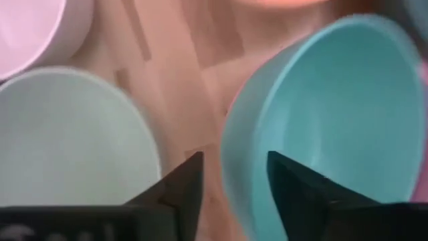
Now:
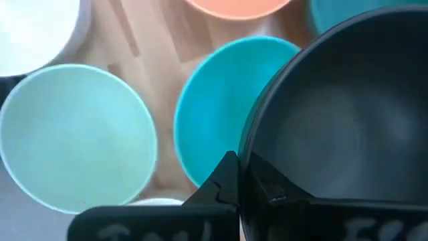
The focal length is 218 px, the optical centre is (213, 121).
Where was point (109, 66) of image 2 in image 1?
[115, 72]
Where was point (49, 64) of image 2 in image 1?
[28, 68]
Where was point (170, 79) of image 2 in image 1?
[188, 90]
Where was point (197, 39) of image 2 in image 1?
[223, 39]
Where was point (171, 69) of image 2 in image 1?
[189, 78]
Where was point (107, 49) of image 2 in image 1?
[113, 52]
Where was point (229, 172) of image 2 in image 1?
on the gripper
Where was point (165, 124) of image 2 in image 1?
[179, 146]
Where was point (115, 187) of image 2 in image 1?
hidden
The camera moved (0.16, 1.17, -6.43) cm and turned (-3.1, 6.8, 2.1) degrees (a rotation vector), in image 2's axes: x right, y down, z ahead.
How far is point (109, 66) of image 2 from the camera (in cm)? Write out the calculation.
Same point in image 1: (115, 72)
Lens distortion: small
With the camera's turn undone = (115, 72) rotated by (3.1, -6.8, -2.1) degrees = (78, 60)
Disparity in x = 78 - 109 = -31 px
Pixels from centre = 78 - 213 = -135 px
Depth = (focal length * move right - pixels from centre * move ahead) / disparity = (218 * 0.16 - (-135) * (-6.43)) / (-31) = (34.88 - 868.05) / (-31) = -833.17 / (-31) = 26.9 cm
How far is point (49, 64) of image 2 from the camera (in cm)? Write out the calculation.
Same point in image 1: (28, 68)
Lens distortion: small
With the camera's turn undone = (28, 68) rotated by (3.1, -6.8, -2.1) degrees = (-28, 56)
Disparity in x = -28 - 49 = -77 px
Pixels from centre = -28 - 213 = -241 px
Depth = (focal length * move right - pixels from centre * move ahead) / disparity = (218 * 0.16 - (-241) * (-6.43)) / (-77) = (34.88 - 1549.63) / (-77) = -1514.75 / (-77) = 19.7 cm
